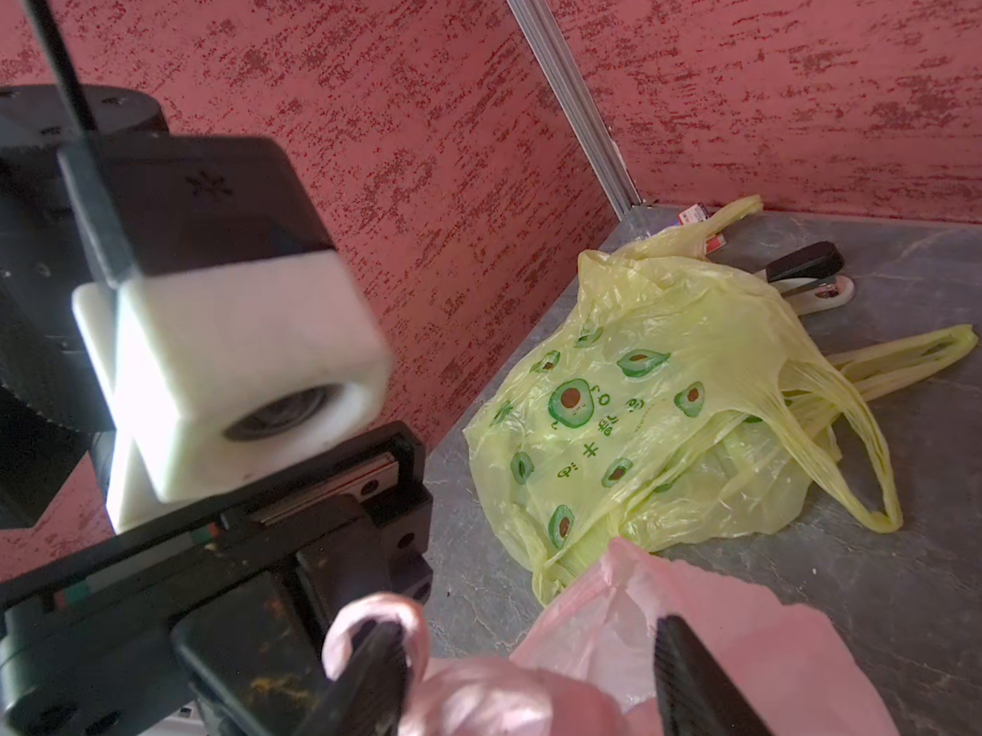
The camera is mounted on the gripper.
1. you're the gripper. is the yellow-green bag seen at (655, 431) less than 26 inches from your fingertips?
yes
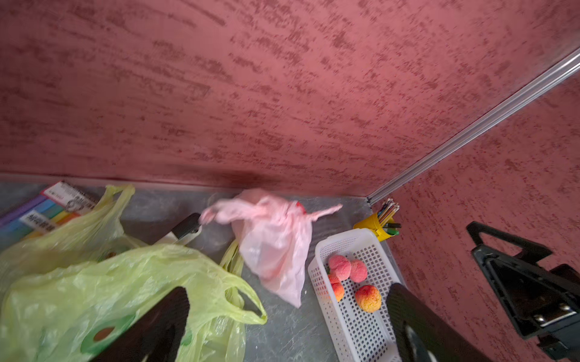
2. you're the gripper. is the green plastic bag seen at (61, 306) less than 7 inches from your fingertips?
no
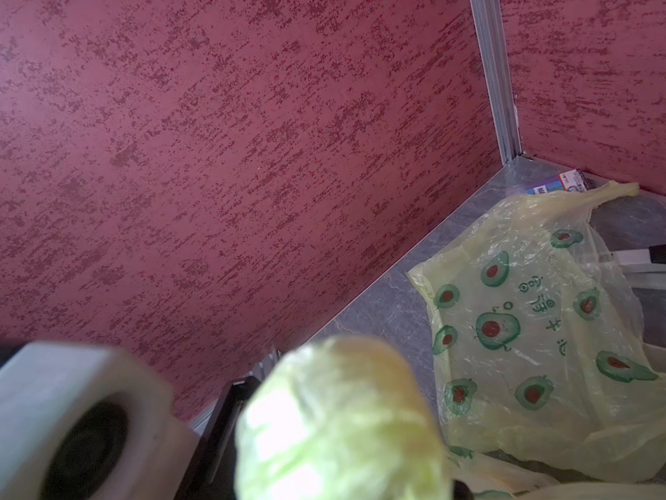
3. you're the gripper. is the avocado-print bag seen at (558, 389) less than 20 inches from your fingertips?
yes
